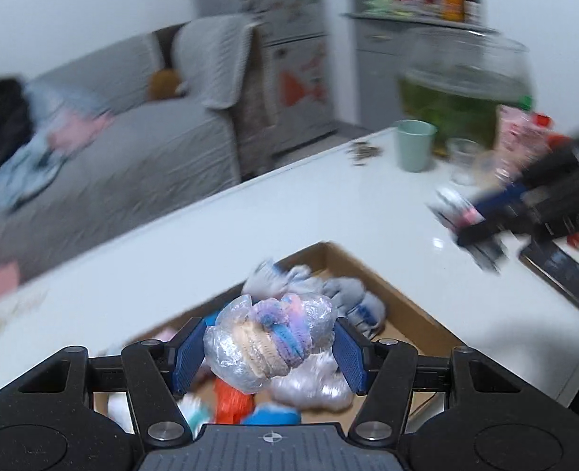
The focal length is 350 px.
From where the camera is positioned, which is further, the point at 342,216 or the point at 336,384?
the point at 342,216

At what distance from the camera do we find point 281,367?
13.0 centimetres

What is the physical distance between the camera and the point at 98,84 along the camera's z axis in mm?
1316

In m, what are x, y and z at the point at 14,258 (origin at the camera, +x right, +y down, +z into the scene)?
(-0.827, 0.051, 0.843)

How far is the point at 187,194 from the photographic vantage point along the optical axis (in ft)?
3.71

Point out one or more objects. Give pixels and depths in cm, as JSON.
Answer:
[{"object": "green cup", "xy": [415, 144], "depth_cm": 60.4}]

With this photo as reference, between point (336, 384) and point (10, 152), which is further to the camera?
point (10, 152)

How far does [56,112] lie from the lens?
1.09 m

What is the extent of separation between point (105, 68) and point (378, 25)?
4.006 ft

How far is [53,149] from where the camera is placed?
40.20 inches

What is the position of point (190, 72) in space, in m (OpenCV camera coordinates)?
(-0.403, -0.681, 1.337)

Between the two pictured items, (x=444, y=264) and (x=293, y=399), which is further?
(x=444, y=264)

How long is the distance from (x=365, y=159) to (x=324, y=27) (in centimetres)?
128.3

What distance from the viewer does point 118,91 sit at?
137.1cm

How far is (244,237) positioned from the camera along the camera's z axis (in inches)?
20.55

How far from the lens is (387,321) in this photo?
373mm

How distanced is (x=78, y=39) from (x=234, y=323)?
1.81 m

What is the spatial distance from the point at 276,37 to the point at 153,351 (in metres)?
1.67
